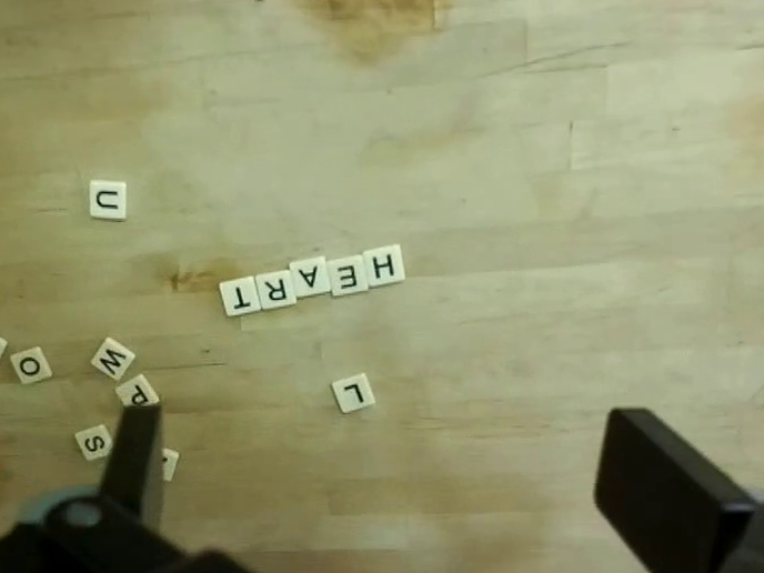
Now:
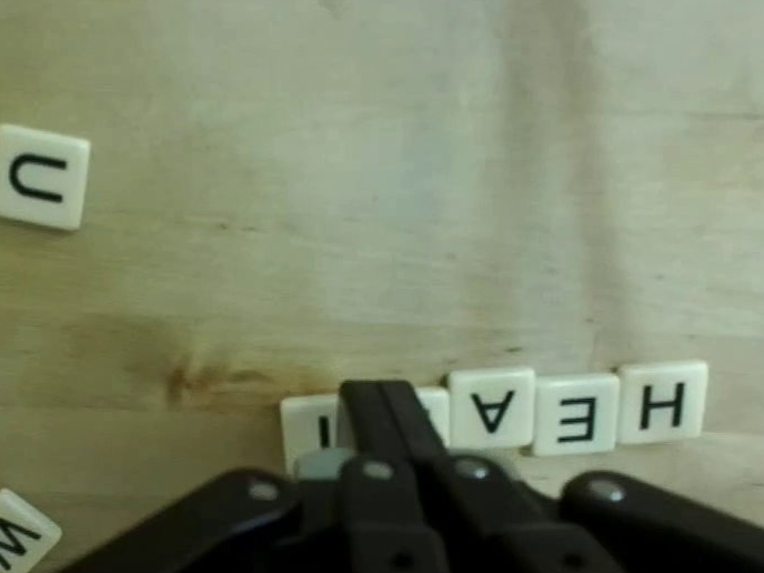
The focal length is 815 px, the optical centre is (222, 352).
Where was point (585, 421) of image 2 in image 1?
[351, 277]
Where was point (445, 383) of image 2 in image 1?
[288, 267]
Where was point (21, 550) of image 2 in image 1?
[118, 364]
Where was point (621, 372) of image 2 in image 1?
[362, 253]
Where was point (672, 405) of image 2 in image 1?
[388, 265]
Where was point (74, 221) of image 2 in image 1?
[123, 215]
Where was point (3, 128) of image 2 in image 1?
[92, 182]
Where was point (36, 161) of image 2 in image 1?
[105, 193]
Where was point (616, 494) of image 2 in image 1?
on the gripper
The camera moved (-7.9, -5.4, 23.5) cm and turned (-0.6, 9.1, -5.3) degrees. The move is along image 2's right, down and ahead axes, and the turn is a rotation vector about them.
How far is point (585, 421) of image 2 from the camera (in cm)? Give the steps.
Match in image 1: (351, 277)
Lens distortion: small
Without the rotation = (351, 277) rotated by (0.6, -9.1, 5.3) degrees = (227, 276)
Parallax in x = 227 - 585 = -358 px
Pixels from centre = 227 - 222 = 5 px
Depth = (focal length * move right - pixels from centre * move ahead) / parallax = (815 * (-7.9) - 5 * 23.5) / (-358) = (-6438.5 - 117.5) / (-358) = -6556 / (-358) = 18.3 cm
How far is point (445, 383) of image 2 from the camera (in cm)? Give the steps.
Match in image 1: (288, 267)
Lens distortion: small
Without the rotation = (288, 267) rotated by (0.6, -9.1, 5.3) degrees = (166, 259)
Parallax in x = 166 - 445 = -279 px
Pixels from centre = 166 - 222 = -56 px
Depth = (focal length * move right - pixels from centre * move ahead) / parallax = (815 * (-7.9) - (-56) * 23.5) / (-279) = (-6438.5 - (-1316)) / (-279) = -5122.5 / (-279) = 18.4 cm
